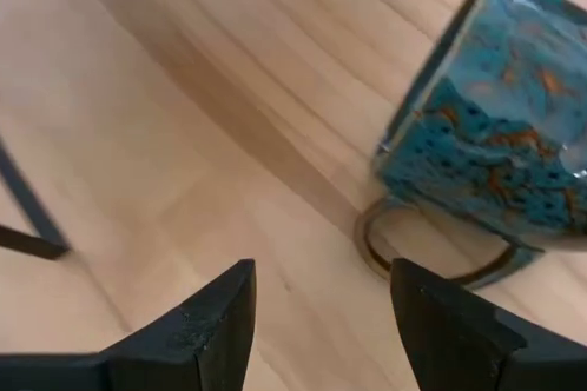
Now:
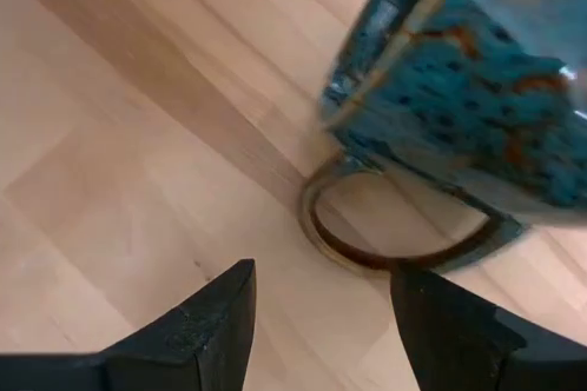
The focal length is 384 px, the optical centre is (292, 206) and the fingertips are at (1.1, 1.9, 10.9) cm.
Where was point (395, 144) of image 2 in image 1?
[416, 181]
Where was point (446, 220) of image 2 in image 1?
[472, 247]
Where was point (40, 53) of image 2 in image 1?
[181, 126]
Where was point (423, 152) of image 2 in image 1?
[436, 186]
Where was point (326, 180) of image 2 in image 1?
[374, 213]
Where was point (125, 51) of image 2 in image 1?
[237, 125]
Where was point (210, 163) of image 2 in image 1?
[293, 203]
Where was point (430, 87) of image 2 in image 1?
[433, 143]
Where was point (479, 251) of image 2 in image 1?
[499, 272]
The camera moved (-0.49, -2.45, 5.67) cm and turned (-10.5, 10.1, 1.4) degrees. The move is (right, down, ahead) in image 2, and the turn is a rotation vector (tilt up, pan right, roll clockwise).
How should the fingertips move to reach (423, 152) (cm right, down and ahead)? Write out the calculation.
Same point in image 1: (436, 186)
Lens distortion: small
With the camera's turn undone = (436, 186) rotated by (10.5, -10.1, -1.4) degrees = (364, 114)
Parallax in x = 364 - 423 = -59 px
Pixels from centre = 364 - 292 = 72 px
Depth = (focal length * move right - pixels from centre * move ahead) / parallax = (384 * (-0.49) - 72 * 5.67) / (-59) = (-188.16 - 408.24) / (-59) = -596.4 / (-59) = 10.1 cm
Right of the camera = (x - centre x) * depth / focal length = (423 - 292) * 10.1 / 384 = 3.4 cm
Down from the camera = (y - centre y) * depth / focal length = (152 - 206) * 10.1 / 384 = -1.4 cm
Offset = (right, down, depth) - fingertips = (3.4, -1.4, 10.1) - (1.1, 1.9, 10.9) = (2.3, -3.3, -0.8) cm
If I closed now, would that point be between the fingertips? no
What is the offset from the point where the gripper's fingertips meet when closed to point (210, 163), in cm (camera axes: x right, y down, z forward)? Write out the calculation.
Same point in image 1: (293, 203)
Lens distortion: small
With the camera's turn undone = (293, 203) rotated by (10.5, -10.1, -1.4) degrees = (223, 132)
Parallax in y = 132 - 163 = -31 px
Pixels from centre = 132 - 206 = -74 px
Depth = (focal length * move down - pixels from centre * move ahead) / parallax = (384 * (-2.45) - (-74) * 5.67) / (-31) = (-940.8 - (-419.58)) / (-31) = -521.22 / (-31) = 16.8 cm
Right of the camera = (x - centre x) * depth / focal length = (210 - 292) * 16.8 / 384 = -3.6 cm
Down from the camera = (y - centre y) * depth / focal length = (163 - 206) * 16.8 / 384 = -1.9 cm
Offset = (right, down, depth) - fingertips = (-3.6, -1.9, 16.8) - (1.1, 1.9, 10.9) = (-4.7, -3.8, 5.9) cm
If I closed now, would that point be between the fingertips? no
